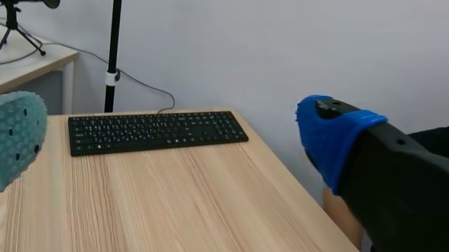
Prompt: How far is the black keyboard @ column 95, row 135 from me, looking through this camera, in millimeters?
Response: 649 mm.

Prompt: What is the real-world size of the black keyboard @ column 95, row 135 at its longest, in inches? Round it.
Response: 16 in.

